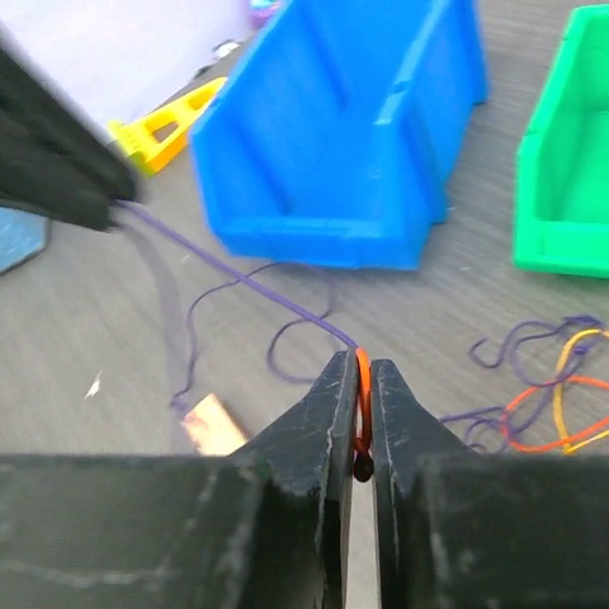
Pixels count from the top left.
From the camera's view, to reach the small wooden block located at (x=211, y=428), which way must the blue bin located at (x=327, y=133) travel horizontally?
left
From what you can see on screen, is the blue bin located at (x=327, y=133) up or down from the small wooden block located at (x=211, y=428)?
up
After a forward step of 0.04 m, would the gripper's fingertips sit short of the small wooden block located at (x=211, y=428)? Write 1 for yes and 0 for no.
1
